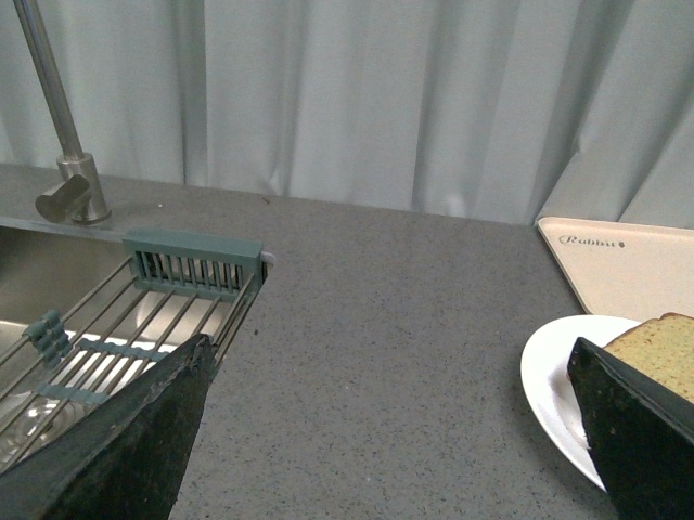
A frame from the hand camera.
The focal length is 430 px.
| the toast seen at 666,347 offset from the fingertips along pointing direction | 0.21 meters |
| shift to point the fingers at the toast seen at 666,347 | right: 0.27 meters, then down: 0.18 meters |
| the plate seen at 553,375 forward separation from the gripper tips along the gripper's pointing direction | 0.22 meters |
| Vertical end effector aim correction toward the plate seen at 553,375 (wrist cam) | down |
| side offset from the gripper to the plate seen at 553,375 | right: 0.18 meters |
